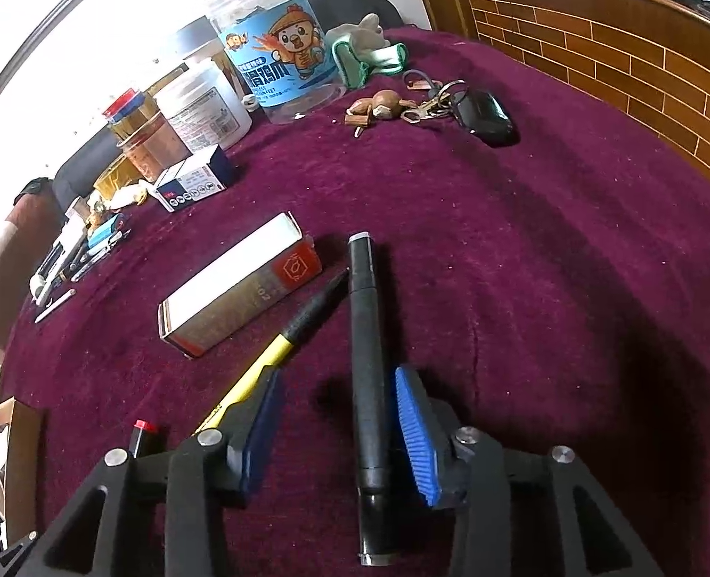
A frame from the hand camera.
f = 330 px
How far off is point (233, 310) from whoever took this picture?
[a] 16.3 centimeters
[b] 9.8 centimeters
[a] 16.3 centimeters
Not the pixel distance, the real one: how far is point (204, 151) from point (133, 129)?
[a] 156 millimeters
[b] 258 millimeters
[a] 156 millimeters
